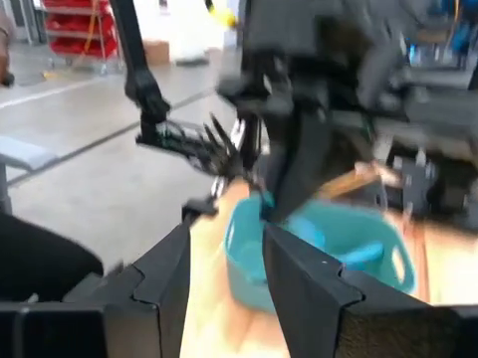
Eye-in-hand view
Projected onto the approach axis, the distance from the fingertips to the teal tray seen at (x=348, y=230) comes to twenty-nine centimetres.
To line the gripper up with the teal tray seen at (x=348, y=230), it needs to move nineteen centimetres right.
